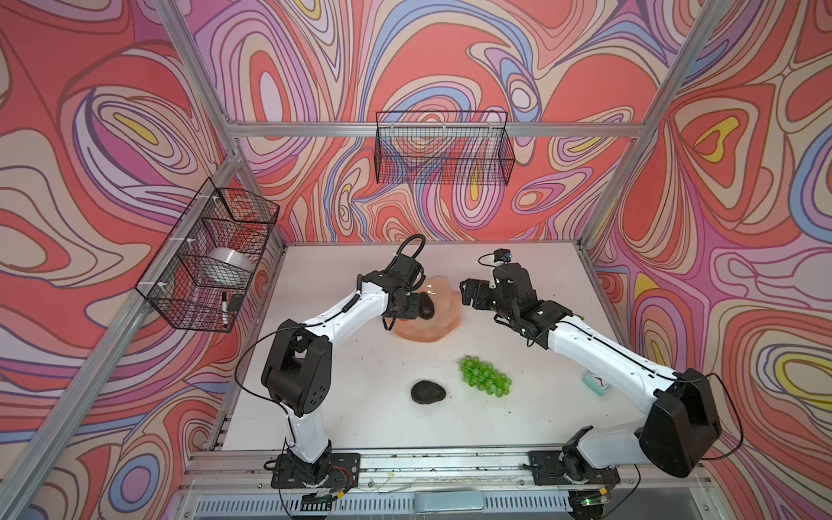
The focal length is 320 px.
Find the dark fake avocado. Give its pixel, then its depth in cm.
(424, 392), 82.1 cm
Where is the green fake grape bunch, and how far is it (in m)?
(482, 376), 0.852 m
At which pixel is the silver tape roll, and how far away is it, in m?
(230, 256), 0.754 m
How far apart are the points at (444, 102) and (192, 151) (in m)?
0.671
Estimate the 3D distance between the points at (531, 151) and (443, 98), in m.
0.328
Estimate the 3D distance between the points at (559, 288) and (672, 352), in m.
0.361
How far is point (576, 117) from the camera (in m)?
0.932
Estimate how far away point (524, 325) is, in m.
0.595
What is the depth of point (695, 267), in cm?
77.3
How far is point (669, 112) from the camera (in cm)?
86.7
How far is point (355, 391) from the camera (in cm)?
87.4
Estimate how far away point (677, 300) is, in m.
0.824
